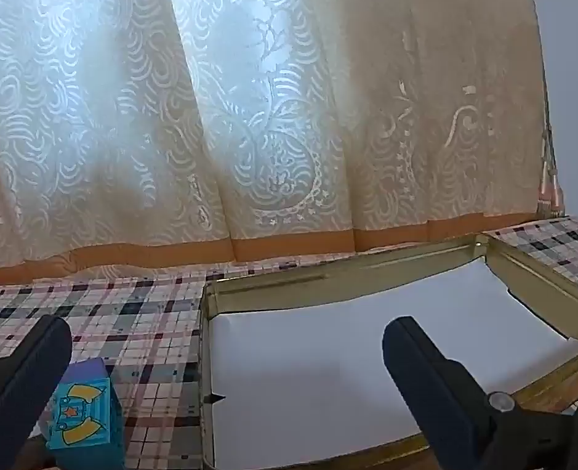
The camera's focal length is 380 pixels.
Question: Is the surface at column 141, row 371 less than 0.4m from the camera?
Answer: yep

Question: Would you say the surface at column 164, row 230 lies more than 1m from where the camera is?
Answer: nope

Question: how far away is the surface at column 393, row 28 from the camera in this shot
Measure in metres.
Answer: 0.371m

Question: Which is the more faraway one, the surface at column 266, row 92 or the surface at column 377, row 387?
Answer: the surface at column 266, row 92

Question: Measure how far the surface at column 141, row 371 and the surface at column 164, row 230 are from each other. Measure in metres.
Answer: 0.197m

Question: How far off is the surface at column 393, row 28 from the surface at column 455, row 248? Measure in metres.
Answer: 0.248m

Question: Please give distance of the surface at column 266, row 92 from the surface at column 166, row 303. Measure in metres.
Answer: 0.248m

